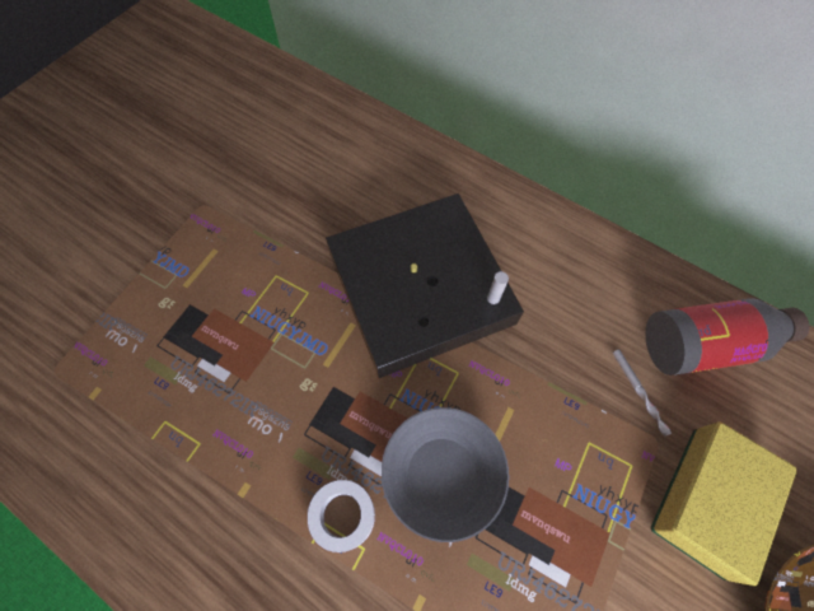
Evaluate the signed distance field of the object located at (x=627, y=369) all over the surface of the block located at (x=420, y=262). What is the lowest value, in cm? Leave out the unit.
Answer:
9.0
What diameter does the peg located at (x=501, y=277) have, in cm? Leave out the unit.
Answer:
1.1
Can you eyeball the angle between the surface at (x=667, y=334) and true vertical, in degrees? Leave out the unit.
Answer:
0
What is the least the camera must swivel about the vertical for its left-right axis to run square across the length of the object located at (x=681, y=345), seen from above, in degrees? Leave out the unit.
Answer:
80
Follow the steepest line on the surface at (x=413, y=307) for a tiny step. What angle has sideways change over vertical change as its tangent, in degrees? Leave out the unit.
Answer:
90
